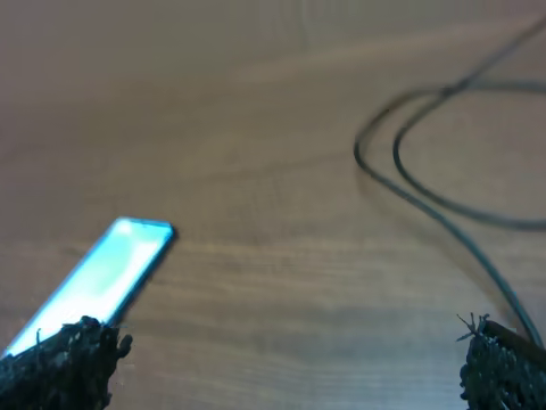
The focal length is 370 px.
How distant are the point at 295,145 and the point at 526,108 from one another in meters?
0.218

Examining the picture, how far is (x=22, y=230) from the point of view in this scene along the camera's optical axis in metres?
0.424

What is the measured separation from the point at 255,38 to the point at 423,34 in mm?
248

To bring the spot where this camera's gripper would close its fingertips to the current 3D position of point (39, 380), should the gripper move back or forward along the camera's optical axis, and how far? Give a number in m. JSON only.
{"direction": "back", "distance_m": 0.025}

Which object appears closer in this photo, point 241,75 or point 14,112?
point 241,75

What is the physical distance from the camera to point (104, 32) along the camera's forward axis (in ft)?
2.077

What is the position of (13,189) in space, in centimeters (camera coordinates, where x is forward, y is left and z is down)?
(50.5, 34.3, -2.0)

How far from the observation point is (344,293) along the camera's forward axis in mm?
246

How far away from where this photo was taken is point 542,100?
12.56 inches

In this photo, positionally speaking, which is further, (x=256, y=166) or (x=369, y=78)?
(x=369, y=78)

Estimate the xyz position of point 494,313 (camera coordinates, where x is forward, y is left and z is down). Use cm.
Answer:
(20.6, -12.9, 6.3)

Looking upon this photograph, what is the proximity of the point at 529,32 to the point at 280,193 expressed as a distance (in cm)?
35.4

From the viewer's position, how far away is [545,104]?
31.4 centimetres

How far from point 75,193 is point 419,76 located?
423 millimetres

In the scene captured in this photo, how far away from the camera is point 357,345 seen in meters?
0.219

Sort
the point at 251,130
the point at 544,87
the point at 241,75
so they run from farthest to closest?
the point at 241,75
the point at 251,130
the point at 544,87

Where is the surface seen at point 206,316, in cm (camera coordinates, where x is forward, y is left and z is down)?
(26.7, 4.7, 7.9)

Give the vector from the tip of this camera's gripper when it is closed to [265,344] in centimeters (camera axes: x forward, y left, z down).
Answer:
(14.3, 1.0, 5.5)

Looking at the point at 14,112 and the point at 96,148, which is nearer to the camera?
the point at 96,148

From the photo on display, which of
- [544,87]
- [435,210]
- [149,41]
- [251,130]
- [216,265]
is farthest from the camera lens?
[149,41]

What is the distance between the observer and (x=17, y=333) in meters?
0.313

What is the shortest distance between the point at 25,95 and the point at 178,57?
0.379 meters

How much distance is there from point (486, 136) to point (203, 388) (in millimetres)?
298

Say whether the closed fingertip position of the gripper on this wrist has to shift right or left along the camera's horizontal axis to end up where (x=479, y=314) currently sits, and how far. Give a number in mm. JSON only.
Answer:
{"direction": "right", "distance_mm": 115}

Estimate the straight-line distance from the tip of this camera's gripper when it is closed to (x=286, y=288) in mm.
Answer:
170

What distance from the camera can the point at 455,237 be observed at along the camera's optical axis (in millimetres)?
249

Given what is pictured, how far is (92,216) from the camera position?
400mm
